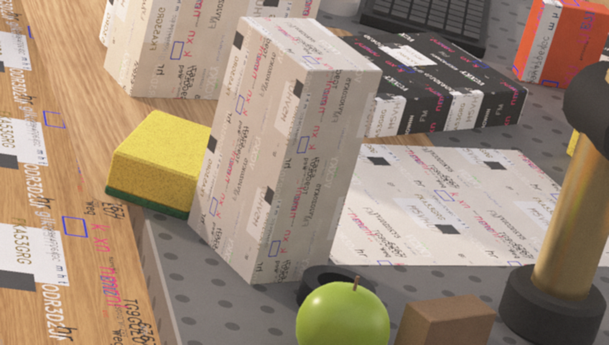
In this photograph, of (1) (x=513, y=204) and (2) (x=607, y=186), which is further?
(1) (x=513, y=204)

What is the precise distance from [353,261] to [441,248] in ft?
0.304

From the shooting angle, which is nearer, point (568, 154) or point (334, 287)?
point (334, 287)

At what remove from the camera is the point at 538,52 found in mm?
1872

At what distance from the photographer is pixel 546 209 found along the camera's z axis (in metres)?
1.596

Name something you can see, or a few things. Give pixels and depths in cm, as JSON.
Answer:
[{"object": "sponge", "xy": [159, 164], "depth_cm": 139.0}]

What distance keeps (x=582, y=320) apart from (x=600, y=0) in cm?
347.2

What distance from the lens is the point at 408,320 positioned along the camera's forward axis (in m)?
1.259

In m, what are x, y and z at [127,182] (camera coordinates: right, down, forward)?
(-0.130, 0.008, 1.398)

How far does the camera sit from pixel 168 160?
1401 millimetres

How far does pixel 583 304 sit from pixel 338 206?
0.622 ft

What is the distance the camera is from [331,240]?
1355 mm

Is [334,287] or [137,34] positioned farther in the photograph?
[137,34]

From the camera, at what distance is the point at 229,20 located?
5.247 ft

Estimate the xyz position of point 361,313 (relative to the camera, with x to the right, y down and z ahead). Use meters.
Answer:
(0.037, 0.090, 1.221)

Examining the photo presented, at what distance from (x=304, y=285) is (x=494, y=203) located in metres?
0.312

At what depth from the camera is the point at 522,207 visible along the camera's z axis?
158.7 cm

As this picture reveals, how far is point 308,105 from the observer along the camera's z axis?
4.208 feet
